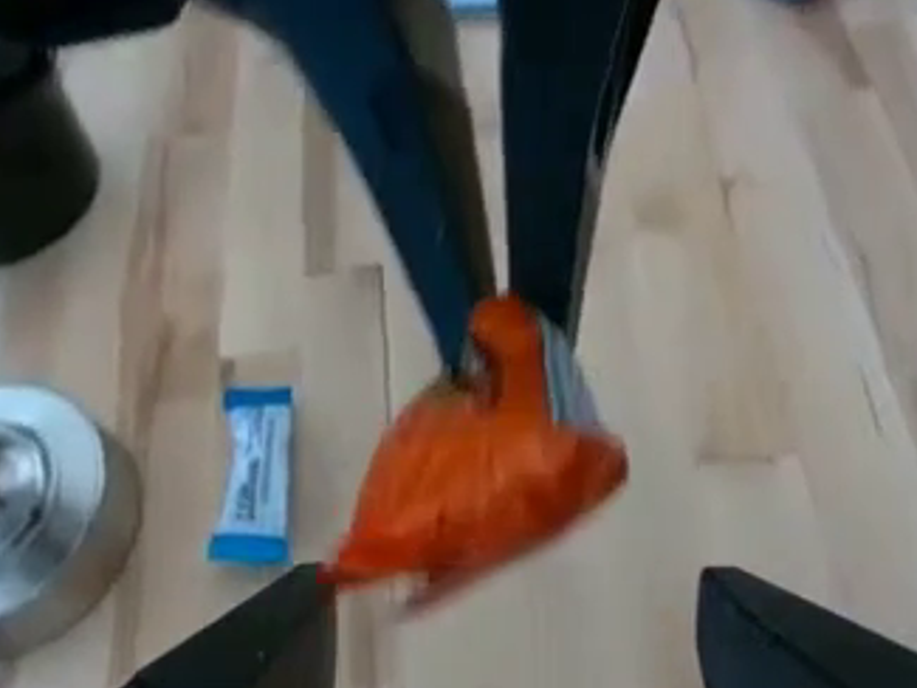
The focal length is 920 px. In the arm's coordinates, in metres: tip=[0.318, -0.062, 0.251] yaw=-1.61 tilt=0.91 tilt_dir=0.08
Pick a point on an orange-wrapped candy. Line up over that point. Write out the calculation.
Orange-wrapped candy: pixel (495, 466)
Going straight down, the gripper lands at: (521, 604)
Error right in the picture: about 0.000 m
Error up in the picture: about 0.006 m
Picture right, in the arm's axes = (cos(yaw), sin(yaw)) = (cos(-1.61), sin(-1.61)) = (-0.039, -0.999)
Picture up, in the arm's axes = (-sin(yaw), cos(yaw)) = (0.999, -0.039)
Move = error right * picture right + error up * picture up = 0.000 * (-0.039, -0.999) + 0.006 * (0.999, -0.039) = (0.006, 0.000) m
Goal = tip + move = (0.318, -0.062) + (0.006, 0.000) = (0.324, -0.062) m
Length of the move = sqrt(0.006^2 + 0.000^2) = 0.006 m
Lined up to begin with (within 0.02 m)? 0.006 < 0.02, so yes
